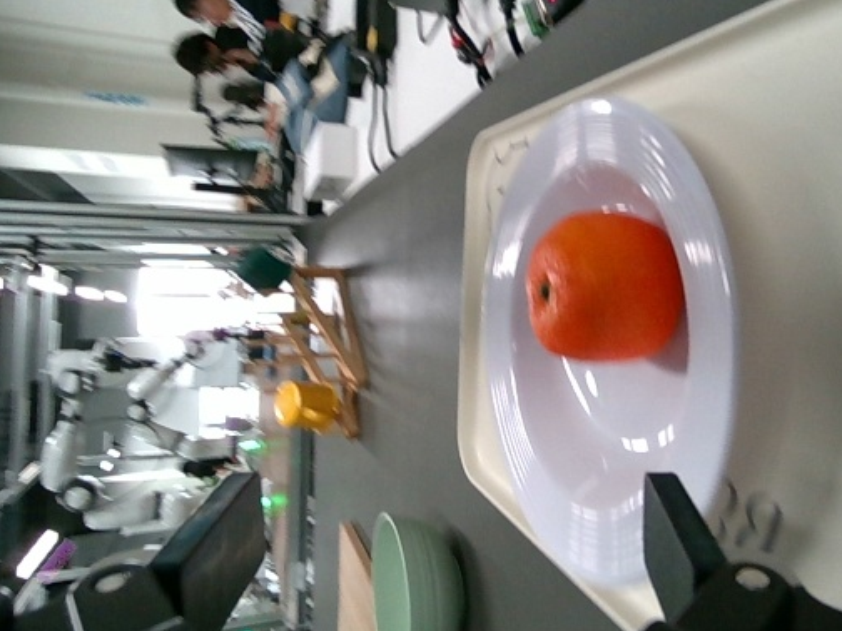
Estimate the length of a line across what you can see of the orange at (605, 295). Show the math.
Real span ≈ 6.6 cm
Endpoints: (605, 211), (605, 361)
Span in the image = 361 − 211 = 150 px
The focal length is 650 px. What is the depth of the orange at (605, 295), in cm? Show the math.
Depth = focal length × real span / span in the image = 650 × 6.6 / 150 = 28.6 cm
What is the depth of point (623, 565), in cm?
28.0
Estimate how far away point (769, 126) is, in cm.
24.5
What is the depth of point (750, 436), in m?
0.25
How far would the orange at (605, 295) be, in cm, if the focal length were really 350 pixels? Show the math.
Depth = focal length × real span / span in the image = 350 × 6.6 / 150 = 15.4 cm
